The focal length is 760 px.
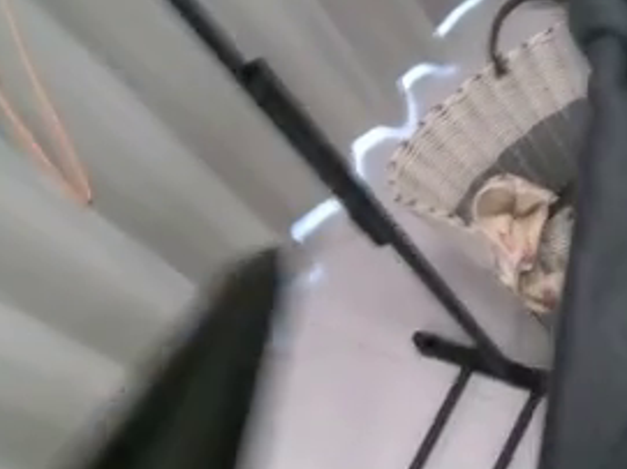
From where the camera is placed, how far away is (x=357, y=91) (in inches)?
66.89

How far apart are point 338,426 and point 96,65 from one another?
73.3cm

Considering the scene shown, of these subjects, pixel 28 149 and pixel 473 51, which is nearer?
pixel 28 149

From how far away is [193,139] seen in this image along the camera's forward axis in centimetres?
143.9

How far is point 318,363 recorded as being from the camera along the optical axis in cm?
149.4

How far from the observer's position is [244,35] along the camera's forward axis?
148.2 centimetres

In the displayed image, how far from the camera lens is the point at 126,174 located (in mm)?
1368

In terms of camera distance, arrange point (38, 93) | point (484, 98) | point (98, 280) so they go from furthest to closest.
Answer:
1. point (98, 280)
2. point (38, 93)
3. point (484, 98)

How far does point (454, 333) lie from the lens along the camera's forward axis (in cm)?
135.3

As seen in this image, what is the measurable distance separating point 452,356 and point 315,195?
1.796 ft

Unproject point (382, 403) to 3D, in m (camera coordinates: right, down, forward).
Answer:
(0.128, 0.308, 1.358)

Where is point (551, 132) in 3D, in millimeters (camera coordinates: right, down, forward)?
(363, -156, 1115)

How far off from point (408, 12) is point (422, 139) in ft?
2.58

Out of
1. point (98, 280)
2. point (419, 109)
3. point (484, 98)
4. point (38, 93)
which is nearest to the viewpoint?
point (484, 98)

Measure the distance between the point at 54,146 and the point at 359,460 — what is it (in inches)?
28.26

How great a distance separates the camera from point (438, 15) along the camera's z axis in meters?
1.83

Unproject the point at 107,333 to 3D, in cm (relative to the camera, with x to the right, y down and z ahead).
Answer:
(-36.0, 18.2, 142.9)

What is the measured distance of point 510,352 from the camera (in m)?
1.27

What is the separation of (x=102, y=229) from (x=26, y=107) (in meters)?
0.23

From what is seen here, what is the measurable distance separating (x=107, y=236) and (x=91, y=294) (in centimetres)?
11.5

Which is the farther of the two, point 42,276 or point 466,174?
point 42,276

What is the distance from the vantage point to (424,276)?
1.02 meters
